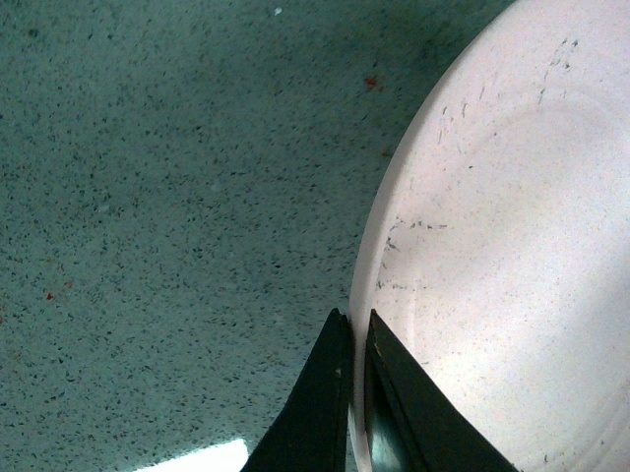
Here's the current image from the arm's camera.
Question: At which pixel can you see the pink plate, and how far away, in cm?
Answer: 502,256, 13.0 centimetres

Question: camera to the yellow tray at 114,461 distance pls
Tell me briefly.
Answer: The camera can't see the yellow tray from here.

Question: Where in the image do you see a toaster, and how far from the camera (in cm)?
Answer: This image doesn't seem to have a toaster in it.

